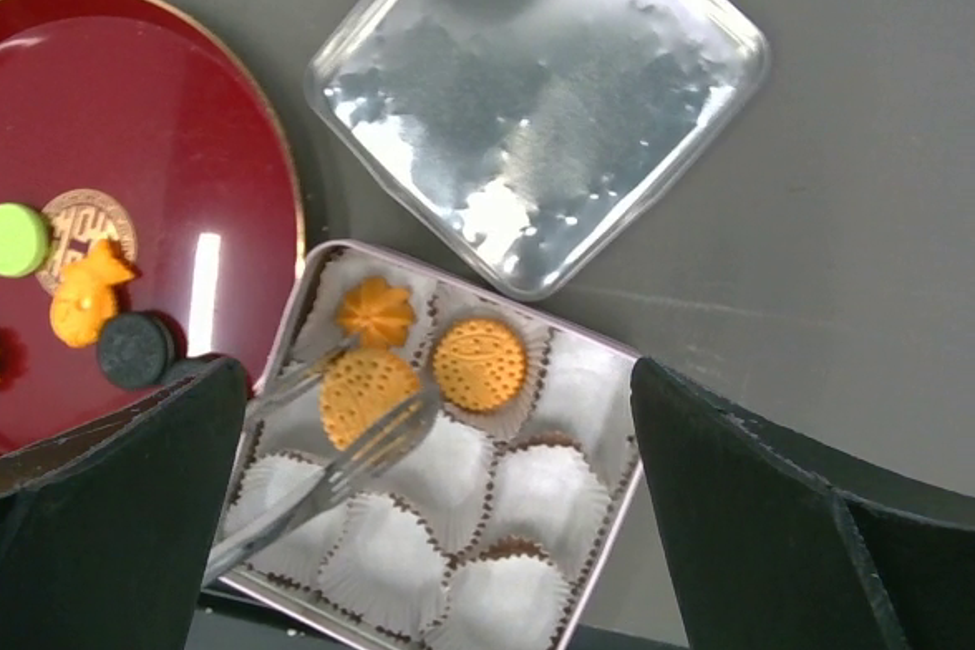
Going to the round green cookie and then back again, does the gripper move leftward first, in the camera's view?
yes
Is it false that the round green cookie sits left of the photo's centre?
no
